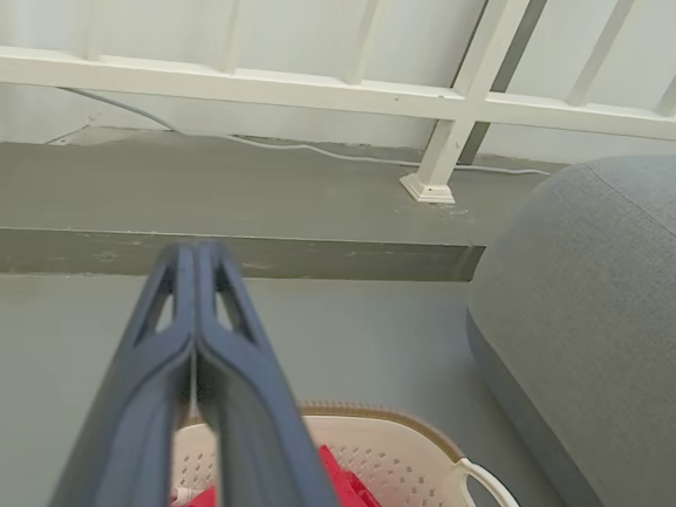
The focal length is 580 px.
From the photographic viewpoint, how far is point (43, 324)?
0.655m

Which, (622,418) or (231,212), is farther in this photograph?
(231,212)

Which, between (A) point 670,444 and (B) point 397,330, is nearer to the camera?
(A) point 670,444

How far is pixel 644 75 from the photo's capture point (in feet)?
3.738

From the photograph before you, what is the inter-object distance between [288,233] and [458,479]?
0.428 m

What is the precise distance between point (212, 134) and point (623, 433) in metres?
0.756

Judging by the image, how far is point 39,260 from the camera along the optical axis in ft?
2.320

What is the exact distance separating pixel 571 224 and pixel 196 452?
428 mm

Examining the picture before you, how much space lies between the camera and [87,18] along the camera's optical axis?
2.264 feet

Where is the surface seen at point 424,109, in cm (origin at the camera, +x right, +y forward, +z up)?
(12.9, 94.9, 22.4)

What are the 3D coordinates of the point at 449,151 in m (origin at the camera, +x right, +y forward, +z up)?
(0.177, 1.026, 0.170)

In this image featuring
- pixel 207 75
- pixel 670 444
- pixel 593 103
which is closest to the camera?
pixel 670 444

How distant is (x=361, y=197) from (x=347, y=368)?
335 millimetres

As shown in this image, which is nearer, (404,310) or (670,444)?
(670,444)

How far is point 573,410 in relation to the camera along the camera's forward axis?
0.623 m

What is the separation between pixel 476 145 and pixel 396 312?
475 millimetres

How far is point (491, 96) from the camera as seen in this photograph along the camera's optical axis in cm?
100.3

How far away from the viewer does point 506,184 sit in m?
1.216

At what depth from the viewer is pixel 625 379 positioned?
57.6 centimetres

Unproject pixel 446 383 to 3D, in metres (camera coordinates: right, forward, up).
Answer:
(0.133, 0.805, -0.165)

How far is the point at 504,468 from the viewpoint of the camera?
2.342 ft

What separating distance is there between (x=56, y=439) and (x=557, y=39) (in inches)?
42.54

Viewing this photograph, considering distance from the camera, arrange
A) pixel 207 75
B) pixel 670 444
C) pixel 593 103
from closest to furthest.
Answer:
pixel 670 444 → pixel 207 75 → pixel 593 103
